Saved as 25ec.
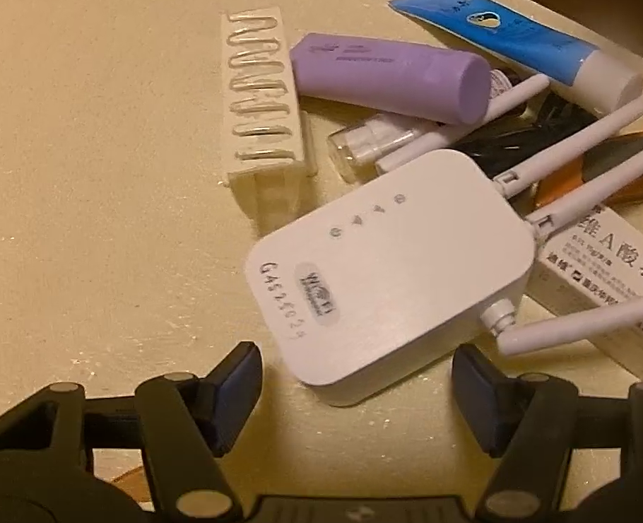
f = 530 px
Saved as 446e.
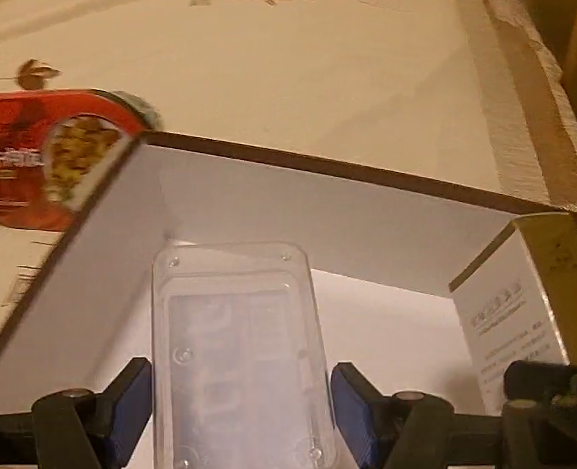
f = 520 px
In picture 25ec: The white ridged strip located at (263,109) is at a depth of 18.7 cm.
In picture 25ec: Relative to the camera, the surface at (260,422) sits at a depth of 18.4 cm.
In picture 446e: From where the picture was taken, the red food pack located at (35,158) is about 41.1 cm away.
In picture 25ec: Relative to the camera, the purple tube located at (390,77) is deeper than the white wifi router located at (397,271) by 3.4 cm.
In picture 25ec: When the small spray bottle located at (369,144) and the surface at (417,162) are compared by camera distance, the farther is the small spray bottle located at (369,144).
